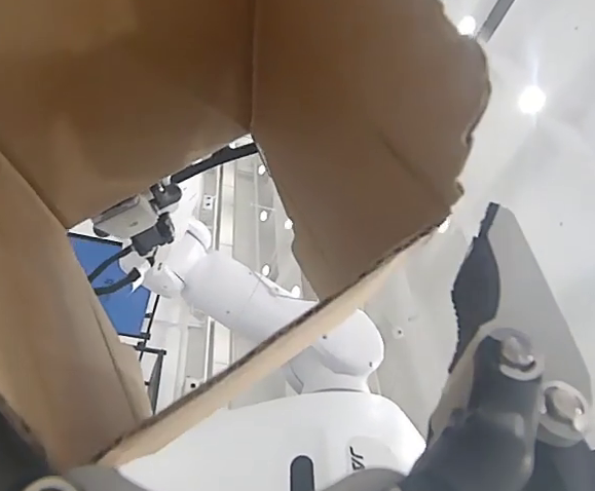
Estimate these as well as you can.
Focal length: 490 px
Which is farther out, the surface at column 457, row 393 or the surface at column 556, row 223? surface at column 556, row 223
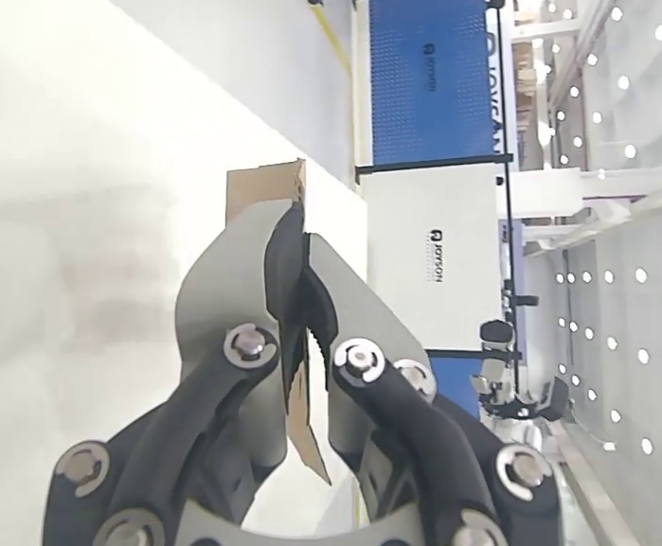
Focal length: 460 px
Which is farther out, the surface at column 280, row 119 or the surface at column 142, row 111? surface at column 280, row 119
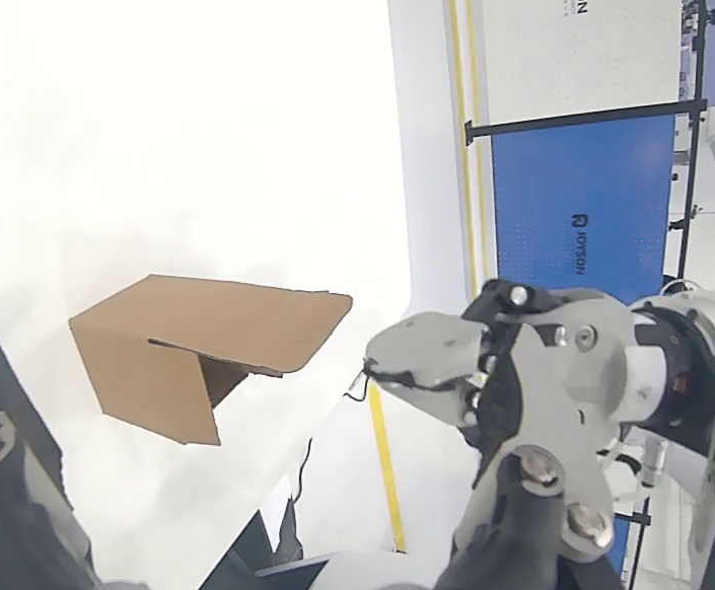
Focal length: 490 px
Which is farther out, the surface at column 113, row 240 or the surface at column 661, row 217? surface at column 661, row 217
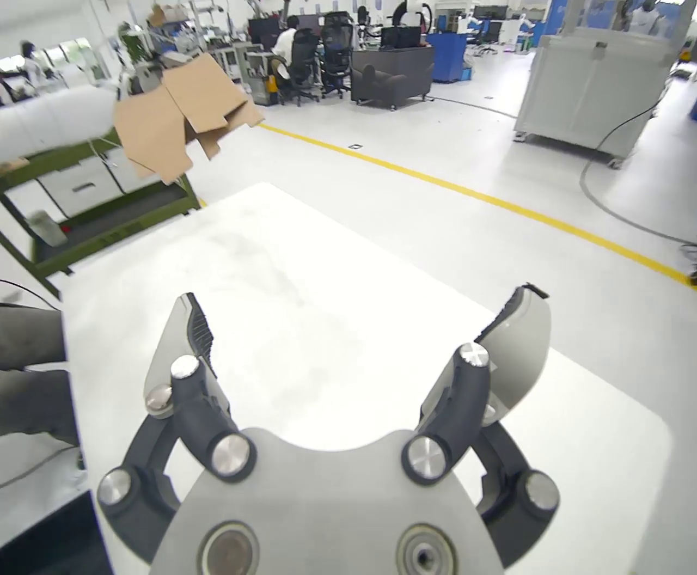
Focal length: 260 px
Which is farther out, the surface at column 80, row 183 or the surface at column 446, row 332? surface at column 80, row 183
